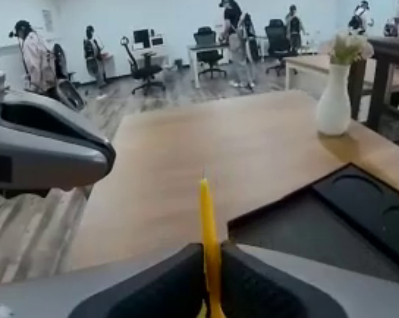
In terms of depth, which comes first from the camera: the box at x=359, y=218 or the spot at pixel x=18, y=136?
spot at pixel x=18, y=136

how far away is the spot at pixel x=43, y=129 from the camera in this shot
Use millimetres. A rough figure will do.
159

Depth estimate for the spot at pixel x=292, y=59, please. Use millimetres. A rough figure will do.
1749

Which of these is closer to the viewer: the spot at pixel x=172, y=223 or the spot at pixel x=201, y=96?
spot at pixel x=172, y=223

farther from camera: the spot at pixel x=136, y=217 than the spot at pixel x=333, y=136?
No

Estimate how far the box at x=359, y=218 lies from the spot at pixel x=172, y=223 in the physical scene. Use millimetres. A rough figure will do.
308

